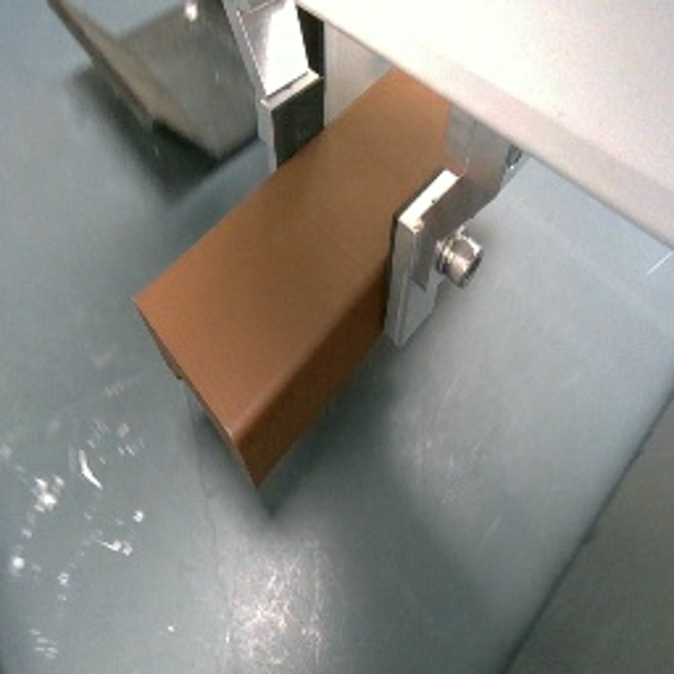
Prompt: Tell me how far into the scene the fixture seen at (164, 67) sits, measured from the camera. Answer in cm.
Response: Estimated at 24.9 centimeters.

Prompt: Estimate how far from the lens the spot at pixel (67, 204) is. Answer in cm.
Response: 21.1 centimeters or so.

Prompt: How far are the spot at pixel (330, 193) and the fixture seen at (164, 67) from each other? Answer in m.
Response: About 0.182 meters, straight-line.

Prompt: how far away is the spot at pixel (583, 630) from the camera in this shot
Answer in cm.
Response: That's 11.5 centimeters.

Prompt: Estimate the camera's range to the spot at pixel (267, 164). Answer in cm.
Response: I'd estimate 22.2 centimeters.

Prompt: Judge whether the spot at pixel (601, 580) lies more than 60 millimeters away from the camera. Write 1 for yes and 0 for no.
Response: 1

